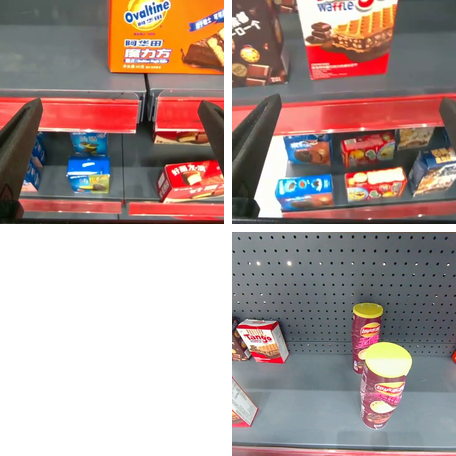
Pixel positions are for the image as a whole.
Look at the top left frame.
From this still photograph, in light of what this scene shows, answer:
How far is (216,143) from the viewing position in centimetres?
10.5

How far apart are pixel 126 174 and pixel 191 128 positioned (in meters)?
0.376

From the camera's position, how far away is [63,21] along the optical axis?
0.312 m

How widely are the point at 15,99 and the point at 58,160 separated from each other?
15.99 inches

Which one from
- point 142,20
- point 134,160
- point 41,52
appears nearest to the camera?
point 142,20

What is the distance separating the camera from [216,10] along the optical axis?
0.181 m

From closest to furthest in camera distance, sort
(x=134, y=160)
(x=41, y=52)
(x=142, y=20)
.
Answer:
1. (x=142, y=20)
2. (x=41, y=52)
3. (x=134, y=160)

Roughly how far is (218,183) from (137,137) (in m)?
0.252

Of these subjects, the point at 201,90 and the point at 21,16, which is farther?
the point at 21,16

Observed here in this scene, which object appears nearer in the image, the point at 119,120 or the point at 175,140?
the point at 119,120

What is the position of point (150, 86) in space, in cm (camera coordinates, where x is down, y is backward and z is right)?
(-2.7, -22.2, 4.2)

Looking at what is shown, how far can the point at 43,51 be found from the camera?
267mm

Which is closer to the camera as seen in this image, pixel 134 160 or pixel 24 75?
pixel 24 75

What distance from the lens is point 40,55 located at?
0.861ft

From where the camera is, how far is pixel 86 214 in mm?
568

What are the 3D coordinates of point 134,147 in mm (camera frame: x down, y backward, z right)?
(108, -616, 65)

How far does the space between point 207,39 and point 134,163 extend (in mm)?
446

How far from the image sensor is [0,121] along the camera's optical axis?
0.230 meters

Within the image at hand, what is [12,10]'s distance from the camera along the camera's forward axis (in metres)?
0.328

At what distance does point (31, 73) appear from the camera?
241 mm

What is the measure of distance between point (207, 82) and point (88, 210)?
0.472 meters

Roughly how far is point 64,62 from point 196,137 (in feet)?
1.565

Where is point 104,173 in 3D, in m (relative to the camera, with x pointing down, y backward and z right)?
(0.137, -0.452, -0.017)
